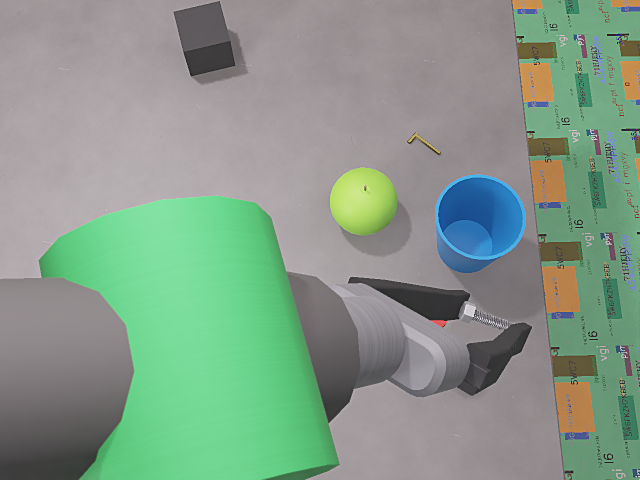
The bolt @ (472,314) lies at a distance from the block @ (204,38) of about 0.489 m.
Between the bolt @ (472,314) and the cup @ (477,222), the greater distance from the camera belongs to the cup.
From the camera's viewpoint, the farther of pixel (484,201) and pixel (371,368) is pixel (484,201).
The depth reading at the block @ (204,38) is 0.899 m.
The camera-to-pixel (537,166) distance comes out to 1.668 m.
